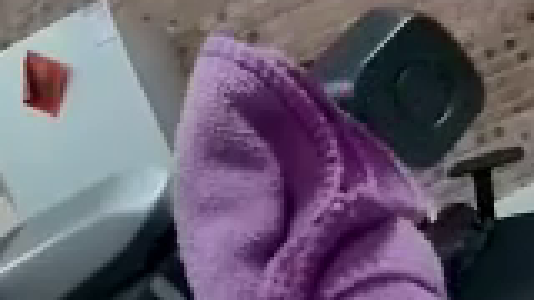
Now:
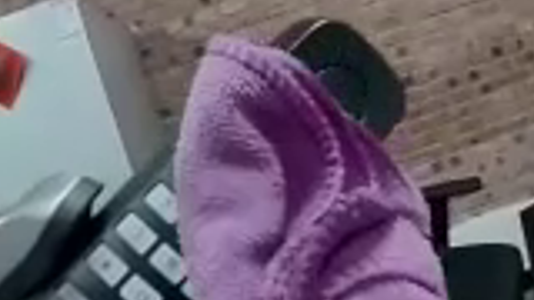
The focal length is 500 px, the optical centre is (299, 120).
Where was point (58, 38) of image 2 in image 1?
[95, 45]
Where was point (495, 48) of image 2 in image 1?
[530, 14]
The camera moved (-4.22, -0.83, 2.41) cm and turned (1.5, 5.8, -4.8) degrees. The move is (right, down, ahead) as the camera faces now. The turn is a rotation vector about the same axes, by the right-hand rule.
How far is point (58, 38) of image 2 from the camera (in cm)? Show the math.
Match in image 1: (95, 45)
Lens distortion: too large to triangulate
Depth ≈ 123.2 cm
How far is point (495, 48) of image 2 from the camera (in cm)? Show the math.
Match in image 1: (530, 14)
Lens distortion: too large to triangulate
Depth ≈ 188.8 cm
